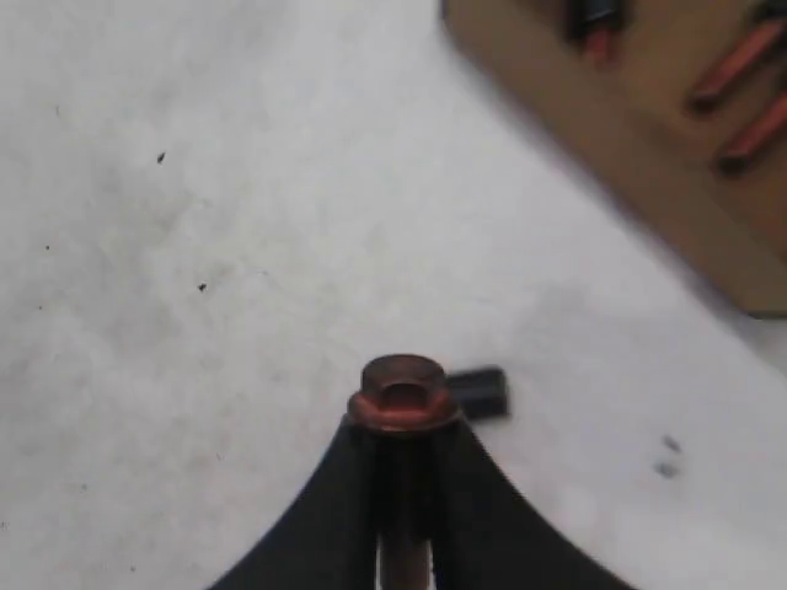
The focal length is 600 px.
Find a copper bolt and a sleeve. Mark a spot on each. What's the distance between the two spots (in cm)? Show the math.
Copper bolt: pixel (399, 395), depth ≈ 9.9 cm
Sleeve: pixel (482, 390), depth ≈ 22.9 cm
Gap across the image ≈ 4.0 cm
Depth gap = 22.9 - 9.9 = 13.0 cm
Total distance = √(gap across the image² + depth gap²) = √(4.0² + 13.0²) = 13.6 cm
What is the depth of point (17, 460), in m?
0.244
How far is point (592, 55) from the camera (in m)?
0.249
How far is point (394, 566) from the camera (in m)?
0.107
